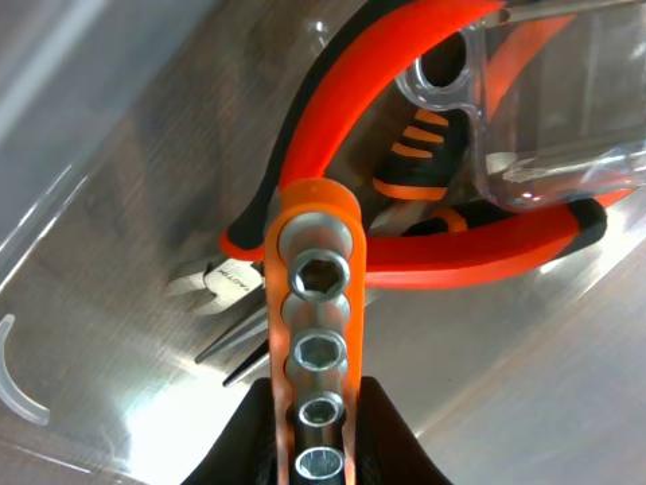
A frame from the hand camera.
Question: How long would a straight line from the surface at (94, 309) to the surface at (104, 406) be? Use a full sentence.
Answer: The distance separating the surface at (94, 309) and the surface at (104, 406) is roughly 0.037 m.

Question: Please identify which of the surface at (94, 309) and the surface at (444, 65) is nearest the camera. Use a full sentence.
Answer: Between the surface at (444, 65) and the surface at (94, 309), the nearer to the camera turns out to be the surface at (444, 65).

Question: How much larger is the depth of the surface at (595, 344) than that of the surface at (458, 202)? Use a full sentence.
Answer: Relative to the camera, the surface at (595, 344) is deeper than the surface at (458, 202) by 0.074 m.

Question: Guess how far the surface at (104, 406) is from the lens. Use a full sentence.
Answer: The z-distance from the camera to the surface at (104, 406) is 0.137 m.

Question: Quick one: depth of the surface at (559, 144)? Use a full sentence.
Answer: In this image, the depth of the surface at (559, 144) is roughly 0.094 m.

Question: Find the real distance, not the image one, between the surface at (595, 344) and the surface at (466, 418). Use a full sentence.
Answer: From the surface at (595, 344) to the surface at (466, 418) it is 0.065 m.

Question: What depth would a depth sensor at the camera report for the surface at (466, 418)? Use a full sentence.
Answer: From where the picture was taken, the surface at (466, 418) is about 0.189 m away.

